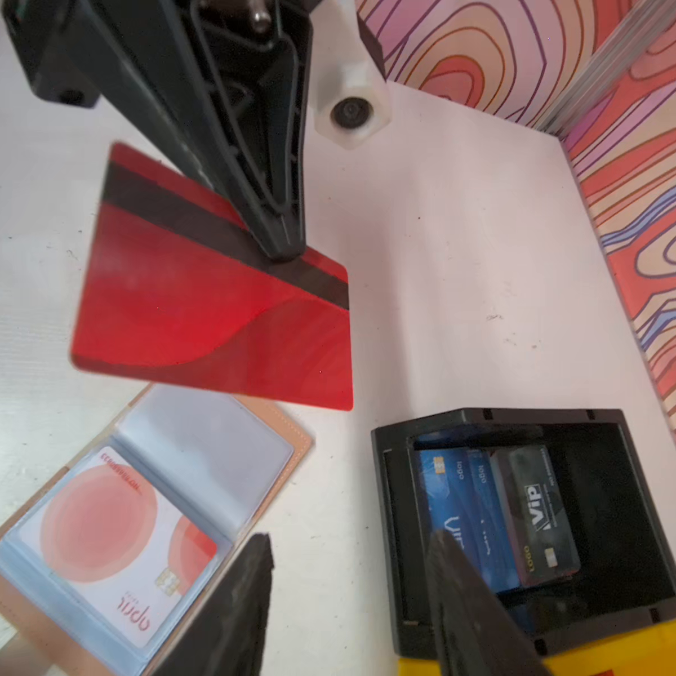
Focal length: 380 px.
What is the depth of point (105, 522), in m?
0.21
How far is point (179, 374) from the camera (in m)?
0.09
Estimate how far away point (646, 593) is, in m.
0.24
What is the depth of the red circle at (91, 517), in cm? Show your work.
Physical size ≈ 5.2 cm
Opposite edges: (63, 489), (133, 559)
Apparent size = √((133 − 63)² + (559 − 489)²) = 99 px
Depth = focal length × physical size / apparent size = 380 × 5.2 / 99 = 20.0 cm
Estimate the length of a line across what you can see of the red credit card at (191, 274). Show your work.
Physical size ≈ 7.8 cm
Opposite edges: (90, 254), (348, 306)
Apparent size = √((348 − 90)² + (306 − 254)²) = 263 px
